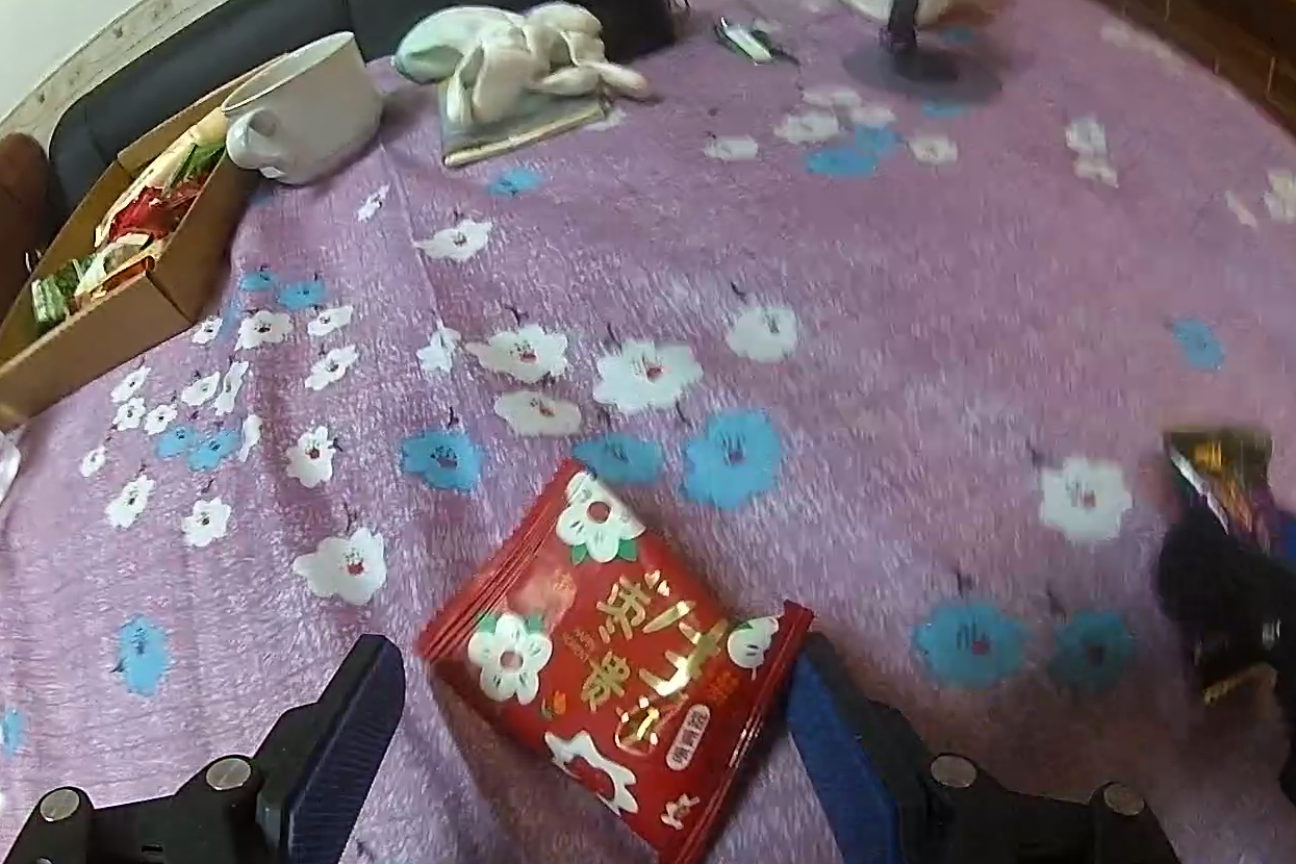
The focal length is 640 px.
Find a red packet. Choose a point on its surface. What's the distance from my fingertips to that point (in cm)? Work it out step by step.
Where the fingertips would meet: at (588, 641), depth ≈ 13.1 cm
Red packet: at (589, 643), depth ≈ 12.2 cm
Ahead = object depth − fingertip depth = 12.2 − 13.1 = -0.9 cm
Right of the fingertips ≈ 0.0 cm
Down from the fingertips ≈ -0.2 cm
Distance = √(ahead² + right² + down²) = √((-0.9)² + 0.0² + (-0.2)²) = 0.9 cm
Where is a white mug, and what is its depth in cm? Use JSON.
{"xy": [306, 112], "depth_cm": 26.7}
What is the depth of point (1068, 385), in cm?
13.4
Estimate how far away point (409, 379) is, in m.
0.183
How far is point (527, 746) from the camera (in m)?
0.120
